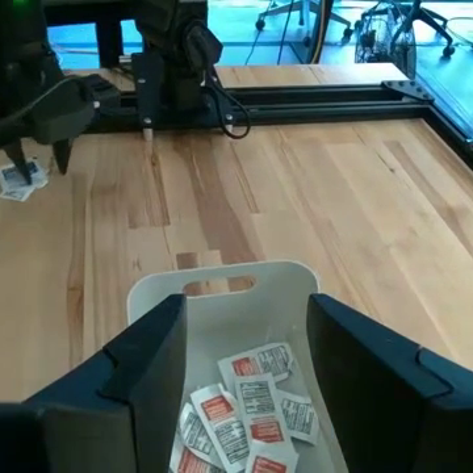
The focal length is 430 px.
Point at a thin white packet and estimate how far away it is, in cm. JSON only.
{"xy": [214, 405], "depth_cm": 31.4}
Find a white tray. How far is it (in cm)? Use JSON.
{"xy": [238, 321], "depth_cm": 35.5}
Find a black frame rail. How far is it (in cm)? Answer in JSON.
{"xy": [390, 100], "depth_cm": 65.7}
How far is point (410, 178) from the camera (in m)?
0.54
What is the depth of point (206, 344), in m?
0.35
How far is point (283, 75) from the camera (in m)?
0.69
